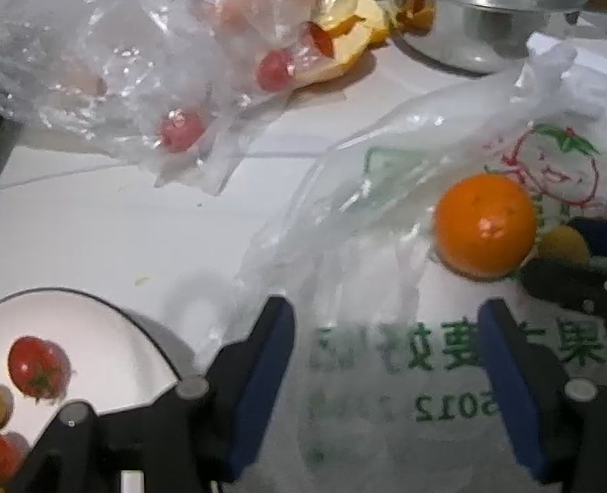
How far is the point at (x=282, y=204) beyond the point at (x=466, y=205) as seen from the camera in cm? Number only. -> 6.5
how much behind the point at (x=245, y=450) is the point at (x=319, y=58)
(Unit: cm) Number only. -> 18.0
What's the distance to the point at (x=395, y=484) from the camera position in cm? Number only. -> 13.2
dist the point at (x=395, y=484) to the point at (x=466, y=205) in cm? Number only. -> 11.2
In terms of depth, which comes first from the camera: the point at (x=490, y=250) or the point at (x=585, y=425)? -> point at (x=585, y=425)
